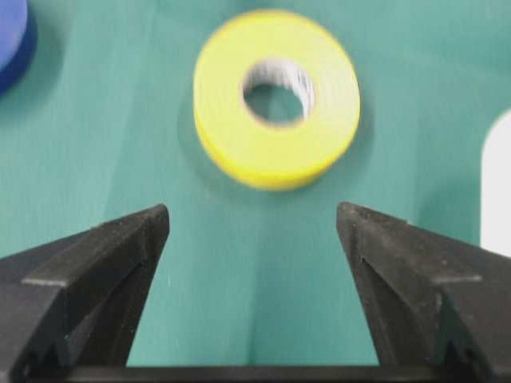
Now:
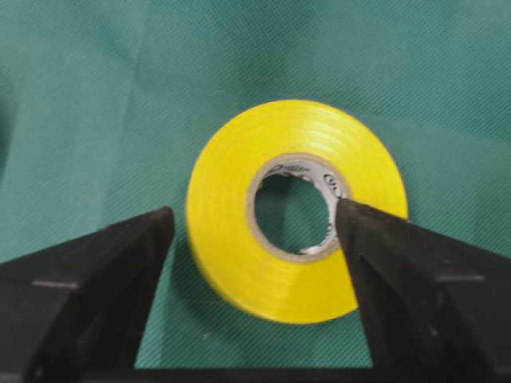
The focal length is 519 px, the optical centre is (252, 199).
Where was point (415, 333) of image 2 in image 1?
on the gripper
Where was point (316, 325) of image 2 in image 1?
[292, 195]
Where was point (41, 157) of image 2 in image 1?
[88, 70]
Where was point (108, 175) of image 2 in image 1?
[137, 84]
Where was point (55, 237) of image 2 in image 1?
[97, 125]
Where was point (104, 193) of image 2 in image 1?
[134, 96]
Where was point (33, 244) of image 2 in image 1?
[80, 130]
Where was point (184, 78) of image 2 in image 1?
[195, 18]
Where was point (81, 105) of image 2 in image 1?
[118, 35]
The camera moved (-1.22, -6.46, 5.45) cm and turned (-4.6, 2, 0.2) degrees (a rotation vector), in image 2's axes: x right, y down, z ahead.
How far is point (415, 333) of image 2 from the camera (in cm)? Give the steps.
Same point in image 1: it moves with the camera, so can't triangulate
Estimated depth ≈ 11.8 cm
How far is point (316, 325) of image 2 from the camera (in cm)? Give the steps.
Same point in image 1: (292, 195)
Lens distortion: small
With the camera's turn undone = (292, 195) rotated by (4.6, -2, -0.2) degrees = (274, 153)
Disparity in y = 153 − 325 = -172 px
Pixels from centre = 153 − 199 = -46 px
Depth = (focal length × move down − pixels from centre × move ahead) ÷ disparity = (519 × (-6.46) − (-46) × 5.45) ÷ (-172) = (-3352.74 − (-250.7)) ÷ (-172) = -3102.04 ÷ (-172) = 18.0 cm
